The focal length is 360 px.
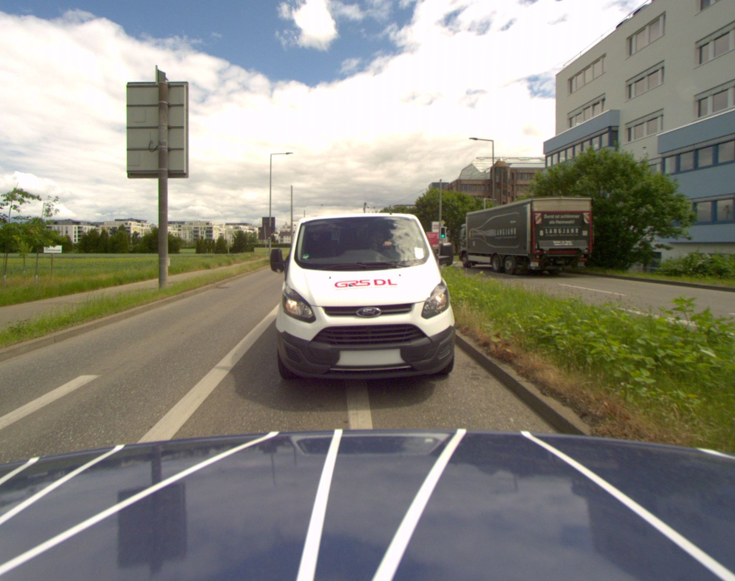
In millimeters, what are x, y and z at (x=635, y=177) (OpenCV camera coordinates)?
(11454, -4923, 16175)

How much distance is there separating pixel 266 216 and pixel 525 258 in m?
23.9

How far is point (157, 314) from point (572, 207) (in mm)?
15069

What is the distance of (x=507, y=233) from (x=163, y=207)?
49.5 feet

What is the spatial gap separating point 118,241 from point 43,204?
5782cm

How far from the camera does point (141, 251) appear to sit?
216 ft

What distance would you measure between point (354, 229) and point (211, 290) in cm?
1011

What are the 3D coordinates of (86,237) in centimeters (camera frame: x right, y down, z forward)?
(-5482, -1009, 6600)

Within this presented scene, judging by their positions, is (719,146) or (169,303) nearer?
(169,303)

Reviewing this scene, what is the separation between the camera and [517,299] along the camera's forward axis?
766cm

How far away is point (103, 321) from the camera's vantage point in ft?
24.2

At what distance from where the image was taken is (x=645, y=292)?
12.3 m

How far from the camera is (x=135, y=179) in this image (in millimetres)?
12209

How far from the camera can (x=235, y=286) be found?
48.0 feet

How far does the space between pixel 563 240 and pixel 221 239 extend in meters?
64.3

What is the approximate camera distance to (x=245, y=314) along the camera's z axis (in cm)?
899

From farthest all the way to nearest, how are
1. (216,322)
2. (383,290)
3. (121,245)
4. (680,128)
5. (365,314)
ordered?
(121,245) > (680,128) > (216,322) > (383,290) > (365,314)

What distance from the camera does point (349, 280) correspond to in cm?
390

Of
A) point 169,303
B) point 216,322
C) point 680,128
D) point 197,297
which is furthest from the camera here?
point 680,128

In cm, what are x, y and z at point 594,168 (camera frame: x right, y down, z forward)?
(1056, -575, 1740)

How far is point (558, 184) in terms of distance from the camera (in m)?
18.8

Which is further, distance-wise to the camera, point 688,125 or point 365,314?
point 688,125
